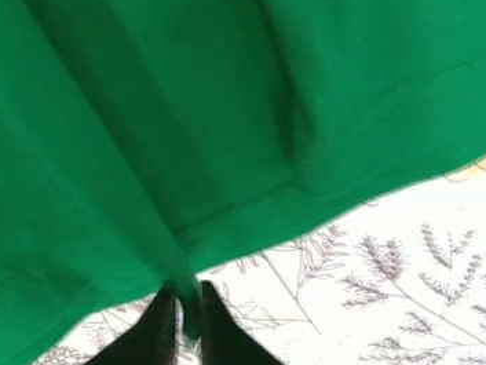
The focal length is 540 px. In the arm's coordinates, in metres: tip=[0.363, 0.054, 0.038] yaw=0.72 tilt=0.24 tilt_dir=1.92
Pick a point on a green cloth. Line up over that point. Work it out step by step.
Green cloth: pixel (58, 97)
Spot straight below the gripper: (181, 238)
Gap right in the picture: about -0.030 m
Gap up in the picture: about 0.049 m
Picture right, in the arm's axes = (cos(yaw), sin(yaw)) = (cos(0.72), sin(0.72)) = (0.752, 0.659)
Picture up, in the arm's axes = (-sin(yaw), cos(yaw)) = (-0.659, 0.752)
Move = gap right * picture right + gap up * picture up = -0.030 * (0.752, 0.659) + 0.049 * (-0.659, 0.752) = (-0.055, 0.017) m
Target = tip + move = (0.363, 0.054) + (-0.055, 0.017) = (0.308, 0.071) m
Length of the move = sqrt((-0.055)^2 + 0.017^2) = 0.058 m
Lined up to begin with (within 0.02 m)? 0.058 >= 0.02, so no
